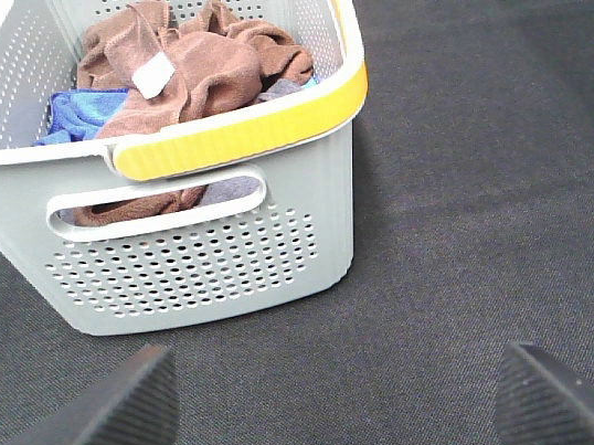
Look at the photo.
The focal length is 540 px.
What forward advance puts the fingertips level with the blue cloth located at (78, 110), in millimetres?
384 millimetres
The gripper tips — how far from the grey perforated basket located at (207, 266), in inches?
10.4 inches
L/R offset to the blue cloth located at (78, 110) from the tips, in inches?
8.5 inches left
